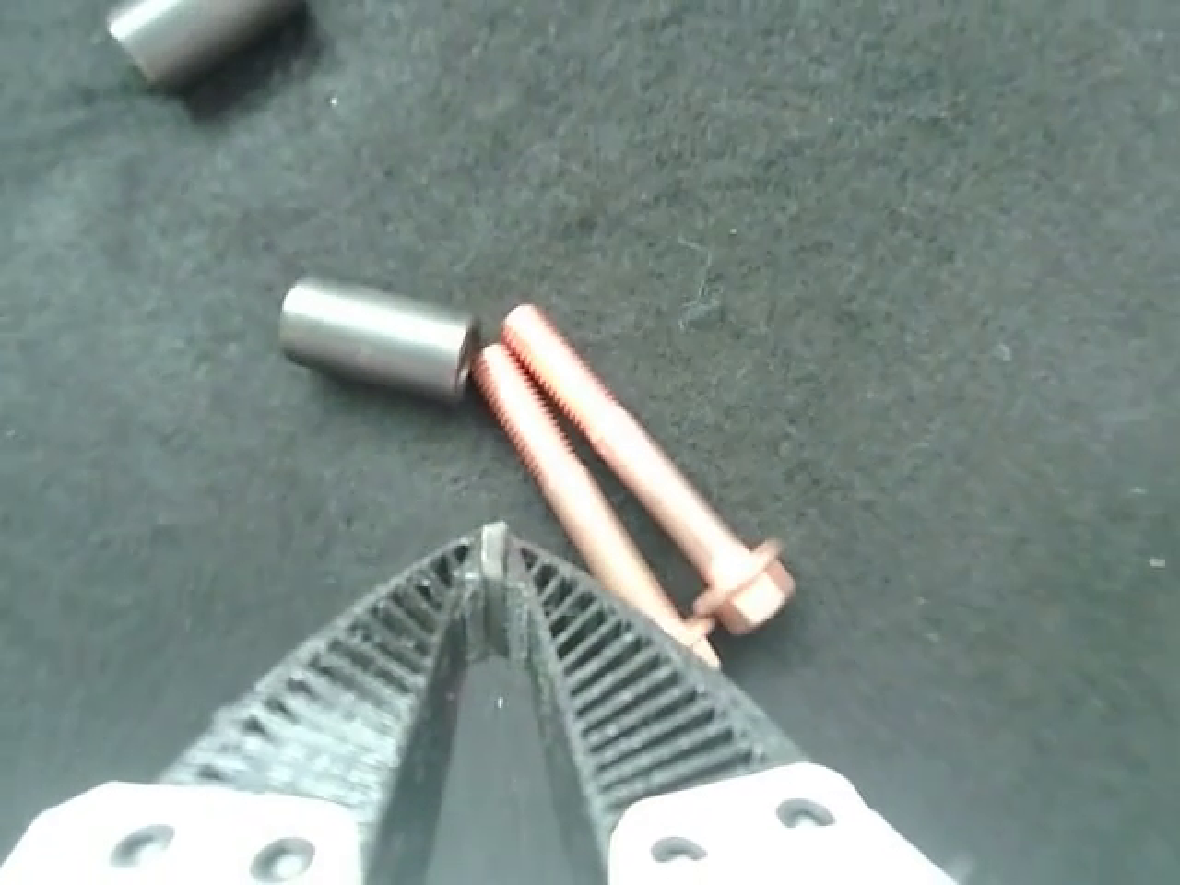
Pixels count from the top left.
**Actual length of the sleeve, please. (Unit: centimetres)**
3.6

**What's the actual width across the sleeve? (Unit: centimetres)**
1.8

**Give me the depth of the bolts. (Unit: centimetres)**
15.8

